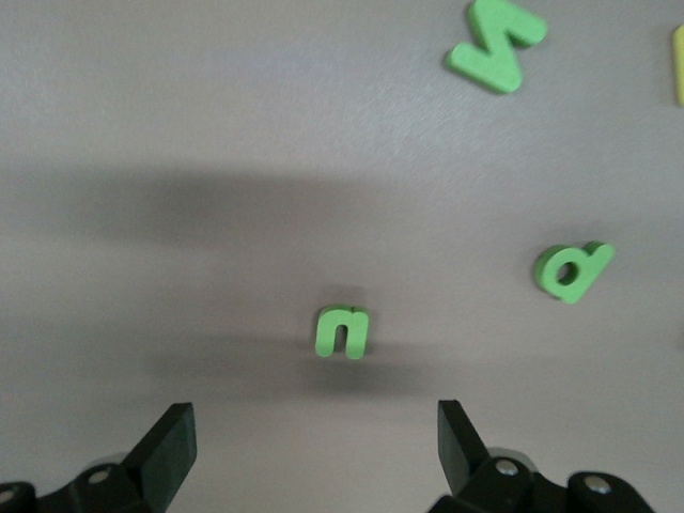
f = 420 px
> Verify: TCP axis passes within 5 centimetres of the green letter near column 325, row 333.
Yes.
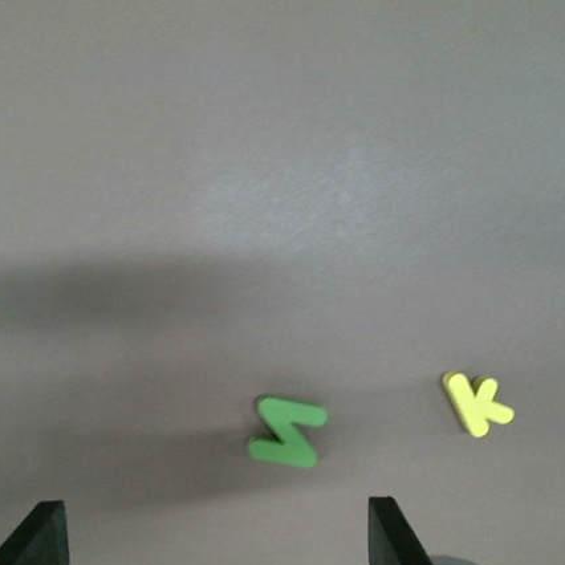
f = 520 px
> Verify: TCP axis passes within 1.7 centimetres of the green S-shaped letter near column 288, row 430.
No.
